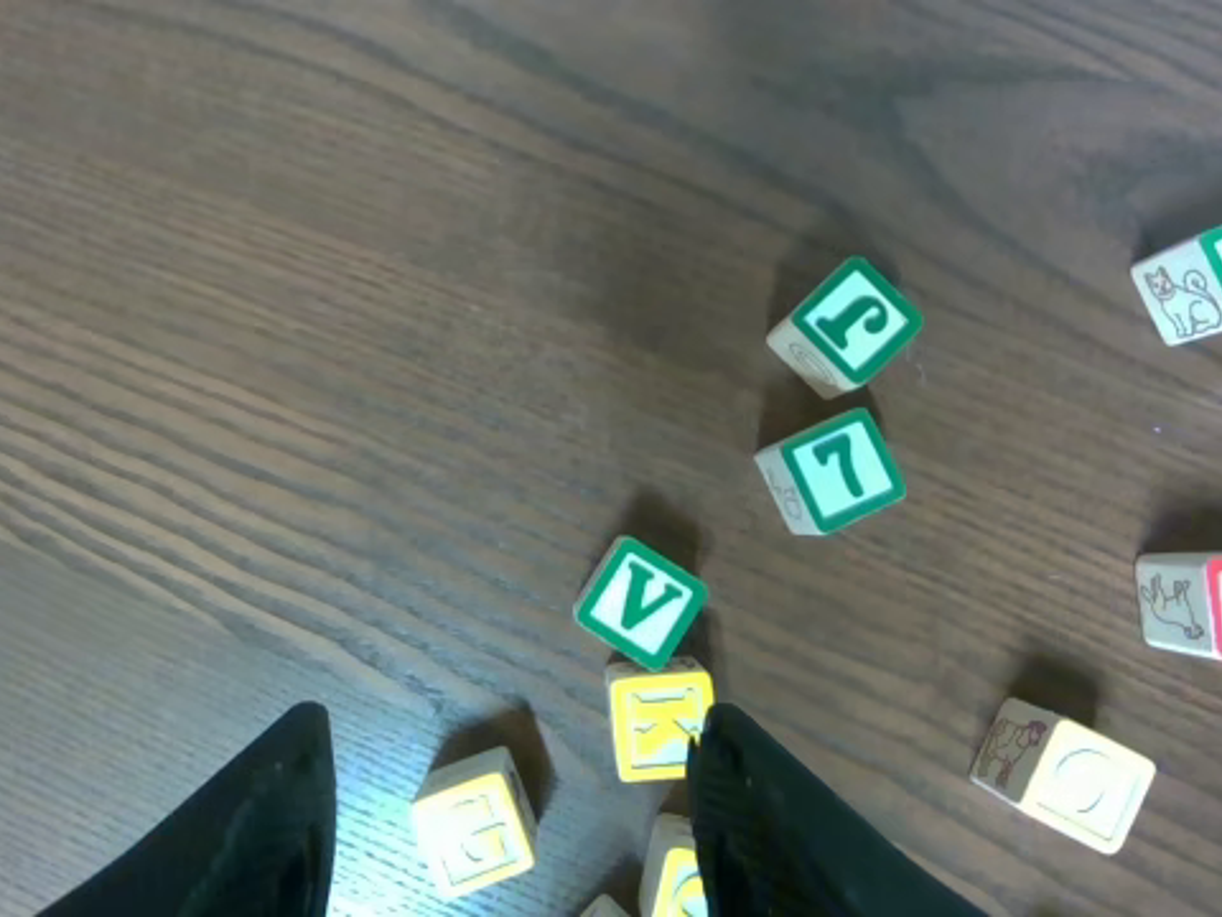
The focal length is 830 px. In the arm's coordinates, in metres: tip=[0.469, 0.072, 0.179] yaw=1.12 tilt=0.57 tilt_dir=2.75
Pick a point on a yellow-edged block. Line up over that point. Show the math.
Yellow-edged block: at (660, 701)
Where the gripper would land: (522, 622)
Gap right in the image ≈ 0.042 m
Gap up in the image ≈ -0.020 m
Image right, in the arm's axes = (cos(yaw), sin(yaw)) = (cos(1.12), sin(1.12)) = (0.436, 0.900)
Image up, in the arm's axes = (-sin(yaw), cos(yaw)) = (-0.900, 0.436)
Move = gap right × image right + gap up × image up = 0.042 × (0.436, 0.900) + (-0.020) × (-0.900, 0.436) = (0.036, 0.029) m
Target = tip + move = (0.469, 0.072) + (0.036, 0.029) = (0.505, 0.101) m
Length of the move = √(0.036² + 0.029²) = 0.046 m
Lined up before the move (within 0.02 m)? 0.046 ≥ 0.02, so no
